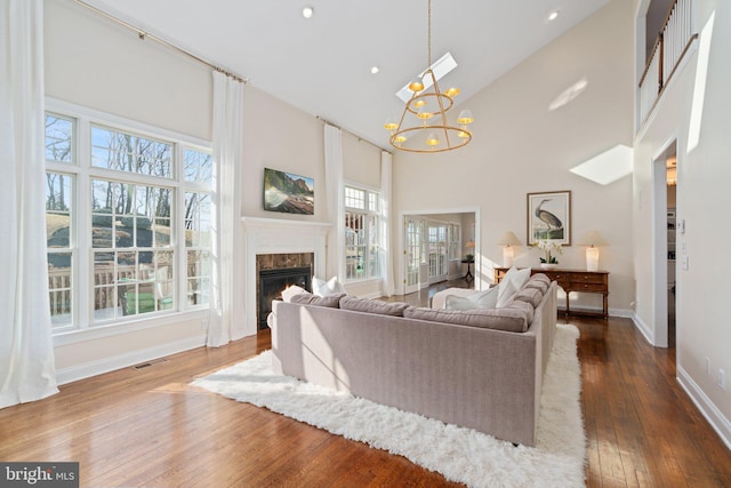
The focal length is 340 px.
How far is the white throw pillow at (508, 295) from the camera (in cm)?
336.1
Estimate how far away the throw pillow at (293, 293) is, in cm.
338.9
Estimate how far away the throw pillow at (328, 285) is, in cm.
357.2
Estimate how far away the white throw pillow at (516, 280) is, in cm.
390.4
